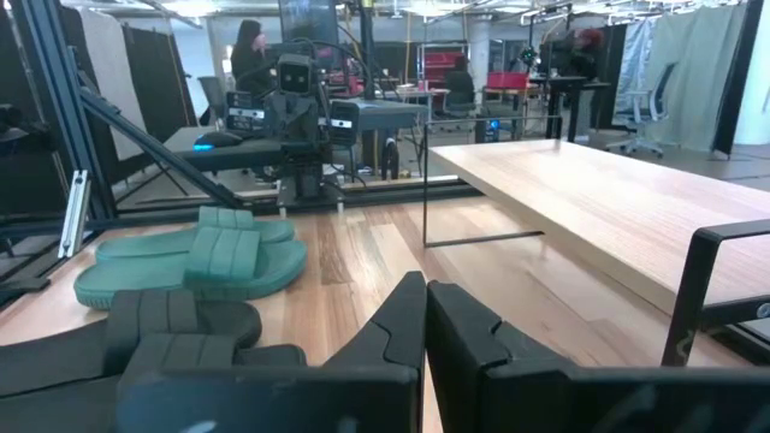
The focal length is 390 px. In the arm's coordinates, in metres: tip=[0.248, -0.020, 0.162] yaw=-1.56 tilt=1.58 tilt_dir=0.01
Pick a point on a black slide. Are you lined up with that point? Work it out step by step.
Black slide: pixel (84, 354)
Where the gripper would land if lowered vertically: below the image
Gap right in the image: about -0.263 m
Gap up in the image: about 0.170 m
Image right, in the arm's axes = (cos(yaw), sin(yaw)) = (cos(-1.56), sin(-1.56)) = (0.011, -1.000)
Image up, in the arm's axes = (-sin(yaw), cos(yaw)) = (1.000, 0.011)
Move = gap right * image right + gap up * image up = -0.263 * (0.011, -1.000) + 0.170 * (1.000, 0.011) = (0.167, 0.265) m
Goal = tip + move = (0.248, -0.020) + (0.167, 0.265) = (0.415, 0.245) m
Length of the move = sqrt(0.167^2 + 0.265^2) = 0.313 m
Lined up (within 0.02 m)? 0.313 >= 0.02, so no
